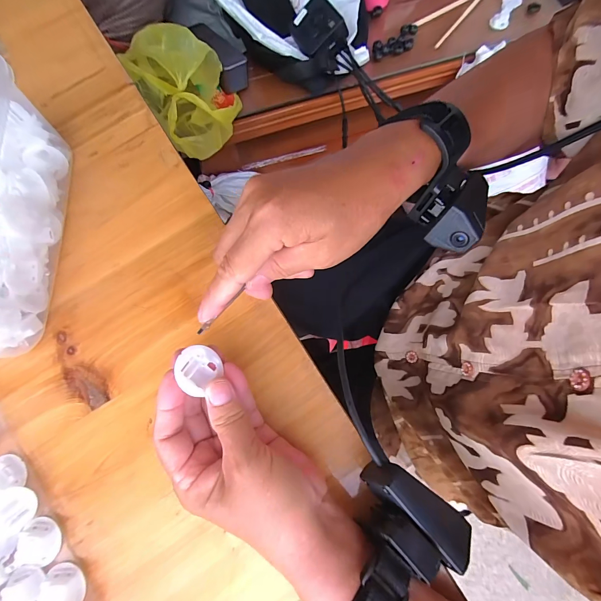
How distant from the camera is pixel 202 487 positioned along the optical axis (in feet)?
0.634

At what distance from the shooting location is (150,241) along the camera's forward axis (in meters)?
0.298

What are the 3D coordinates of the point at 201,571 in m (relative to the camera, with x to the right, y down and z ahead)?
(-0.072, 0.197, 0.235)

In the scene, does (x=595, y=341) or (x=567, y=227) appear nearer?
(x=595, y=341)

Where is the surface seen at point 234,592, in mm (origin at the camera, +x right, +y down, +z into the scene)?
(-47, 208, 230)

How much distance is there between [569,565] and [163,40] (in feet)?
2.355

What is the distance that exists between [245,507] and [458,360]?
0.671 ft

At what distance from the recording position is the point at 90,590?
0.235 meters

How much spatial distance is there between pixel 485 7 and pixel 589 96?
0.620 meters

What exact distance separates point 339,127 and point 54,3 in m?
0.496

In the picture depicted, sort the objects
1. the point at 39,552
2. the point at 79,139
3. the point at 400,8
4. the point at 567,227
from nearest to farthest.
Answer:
the point at 567,227, the point at 39,552, the point at 79,139, the point at 400,8

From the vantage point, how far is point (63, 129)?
0.330 m

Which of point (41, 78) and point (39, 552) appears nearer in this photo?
point (39, 552)

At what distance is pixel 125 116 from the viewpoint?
32.9cm

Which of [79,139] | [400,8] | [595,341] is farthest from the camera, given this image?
[400,8]

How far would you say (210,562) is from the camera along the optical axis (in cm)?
23.6

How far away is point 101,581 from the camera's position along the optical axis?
23.7cm

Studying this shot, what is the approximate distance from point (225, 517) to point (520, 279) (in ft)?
0.853

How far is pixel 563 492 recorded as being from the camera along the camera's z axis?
18.2 cm

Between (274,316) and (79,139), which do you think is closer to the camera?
(274,316)

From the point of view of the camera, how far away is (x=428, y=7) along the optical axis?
620mm

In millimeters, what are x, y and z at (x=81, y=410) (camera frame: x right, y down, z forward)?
(-180, 91, 266)

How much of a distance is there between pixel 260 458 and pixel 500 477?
0.571 feet
